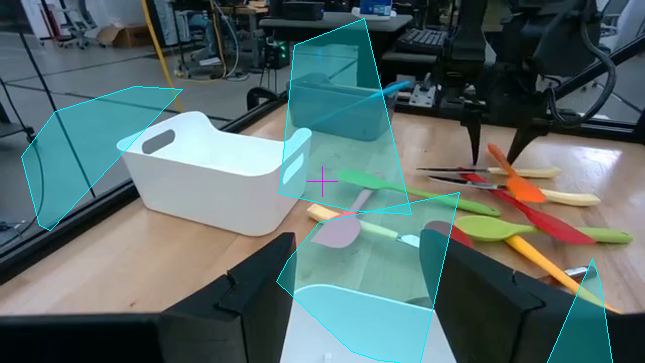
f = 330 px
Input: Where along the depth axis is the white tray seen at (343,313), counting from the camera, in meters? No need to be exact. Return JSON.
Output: {"estimate_m": 0.19}
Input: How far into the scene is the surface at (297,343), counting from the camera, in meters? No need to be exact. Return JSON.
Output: {"estimate_m": 0.19}
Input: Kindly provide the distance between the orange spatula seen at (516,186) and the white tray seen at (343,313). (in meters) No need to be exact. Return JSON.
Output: {"estimate_m": 0.33}
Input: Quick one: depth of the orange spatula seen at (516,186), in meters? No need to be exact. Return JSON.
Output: {"estimate_m": 0.41}
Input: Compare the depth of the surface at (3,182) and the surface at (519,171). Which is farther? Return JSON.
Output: {"estimate": "surface at (3,182)"}
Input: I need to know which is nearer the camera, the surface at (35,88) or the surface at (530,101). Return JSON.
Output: {"estimate": "surface at (530,101)"}
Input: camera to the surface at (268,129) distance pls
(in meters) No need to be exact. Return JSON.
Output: {"estimate_m": 0.60}
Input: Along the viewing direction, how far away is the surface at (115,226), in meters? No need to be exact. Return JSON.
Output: {"estimate_m": 0.35}
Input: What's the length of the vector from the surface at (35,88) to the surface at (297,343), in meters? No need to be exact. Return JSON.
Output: {"estimate_m": 4.48}
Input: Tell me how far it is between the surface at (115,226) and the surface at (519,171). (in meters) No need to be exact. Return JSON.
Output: {"estimate_m": 0.52}
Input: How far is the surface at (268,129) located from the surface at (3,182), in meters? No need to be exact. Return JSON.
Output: {"estimate_m": 2.18}
